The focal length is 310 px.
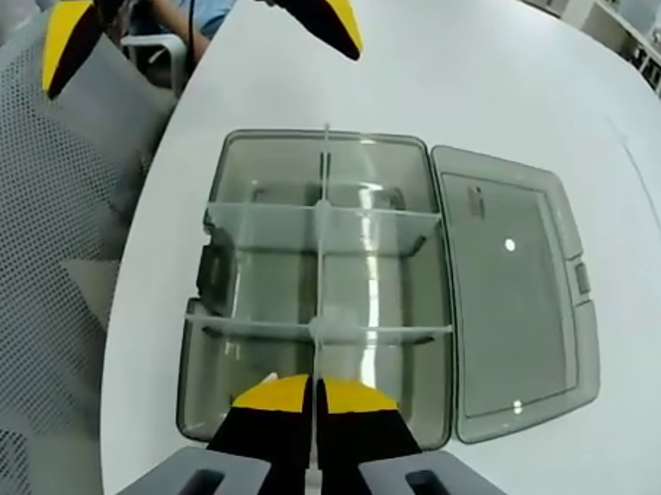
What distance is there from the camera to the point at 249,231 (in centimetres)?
15.8

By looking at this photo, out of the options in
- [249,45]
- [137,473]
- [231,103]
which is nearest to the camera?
[137,473]

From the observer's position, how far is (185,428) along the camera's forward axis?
100 mm

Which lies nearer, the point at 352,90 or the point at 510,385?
the point at 510,385

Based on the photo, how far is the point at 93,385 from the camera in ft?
0.486

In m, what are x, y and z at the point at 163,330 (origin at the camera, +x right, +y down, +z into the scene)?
(-0.099, 0.050, 0.159)

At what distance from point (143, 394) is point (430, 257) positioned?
7.17 inches

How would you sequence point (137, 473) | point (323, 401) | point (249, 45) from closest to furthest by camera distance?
point (323, 401) → point (137, 473) → point (249, 45)

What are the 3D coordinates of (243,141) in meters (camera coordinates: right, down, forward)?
(-0.049, -0.060, 0.162)

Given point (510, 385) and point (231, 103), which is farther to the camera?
point (231, 103)

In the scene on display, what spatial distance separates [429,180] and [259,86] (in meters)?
0.182

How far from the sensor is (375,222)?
14.9cm

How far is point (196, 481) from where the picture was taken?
0.047 metres

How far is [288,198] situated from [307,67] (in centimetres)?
15.6

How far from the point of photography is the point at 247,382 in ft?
0.493

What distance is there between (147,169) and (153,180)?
33 millimetres

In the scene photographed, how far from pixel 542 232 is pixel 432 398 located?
132 millimetres

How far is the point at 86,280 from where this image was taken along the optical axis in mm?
169

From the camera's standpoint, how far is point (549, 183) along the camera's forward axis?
7.12 inches

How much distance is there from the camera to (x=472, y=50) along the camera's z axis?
303 millimetres

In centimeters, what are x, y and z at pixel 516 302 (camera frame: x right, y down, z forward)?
(10.7, 3.2, 15.2)

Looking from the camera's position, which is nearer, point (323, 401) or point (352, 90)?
point (323, 401)

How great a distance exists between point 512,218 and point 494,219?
0.052 feet
